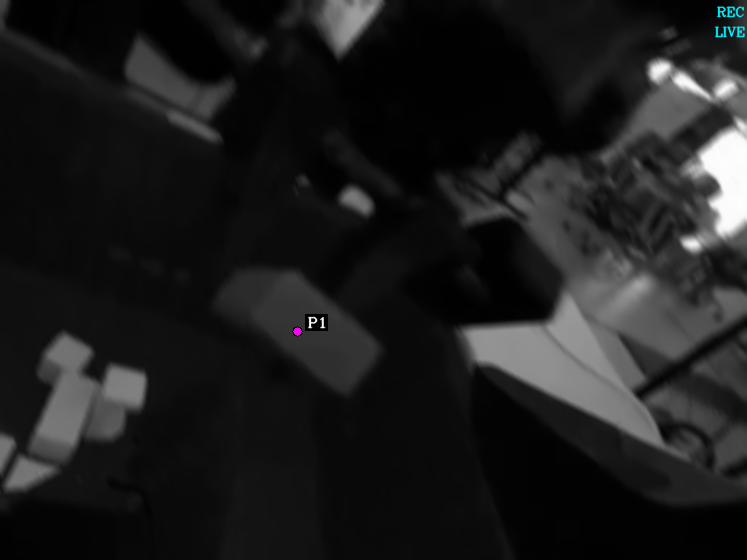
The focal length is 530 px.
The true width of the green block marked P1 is 1.7 cm.
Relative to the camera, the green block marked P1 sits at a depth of 12.5 cm.
